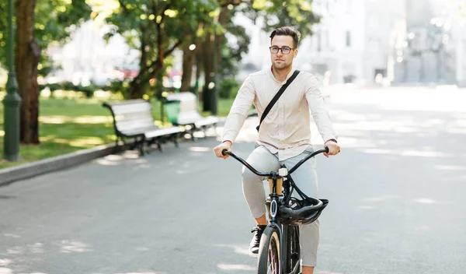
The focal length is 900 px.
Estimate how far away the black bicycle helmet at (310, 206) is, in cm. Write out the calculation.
Edge pixels: (284, 181), (325, 207)
Actual size ≈ 28.1 cm
Size in pixels = √((325 - 284)² + (207 - 181)²) = 49 px
Depth = focal length · actual size / size in pixels = 900 · 28.1 / 49 = 516.1 cm
